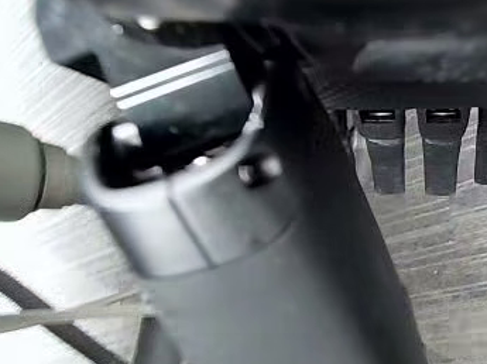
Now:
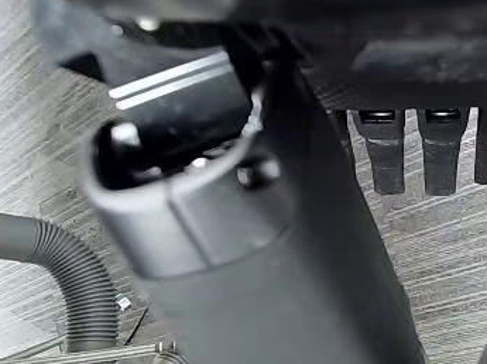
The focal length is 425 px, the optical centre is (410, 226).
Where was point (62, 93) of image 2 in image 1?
hidden
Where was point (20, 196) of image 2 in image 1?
hidden
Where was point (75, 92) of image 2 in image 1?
hidden
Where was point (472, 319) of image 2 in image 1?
out of view
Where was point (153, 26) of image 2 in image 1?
on the gripper
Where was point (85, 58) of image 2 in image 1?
on the gripper
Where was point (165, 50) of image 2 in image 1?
on the gripper
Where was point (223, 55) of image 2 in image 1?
on the gripper
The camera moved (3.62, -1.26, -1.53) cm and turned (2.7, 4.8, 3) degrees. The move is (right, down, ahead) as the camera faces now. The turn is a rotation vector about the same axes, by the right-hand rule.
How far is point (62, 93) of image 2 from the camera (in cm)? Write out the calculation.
Match in image 1: hidden, so can't triangulate
Estimated depth: about 104.6 cm
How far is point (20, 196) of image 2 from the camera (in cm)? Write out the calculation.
Match in image 1: hidden, so can't triangulate
Estimated depth: about 109.3 cm
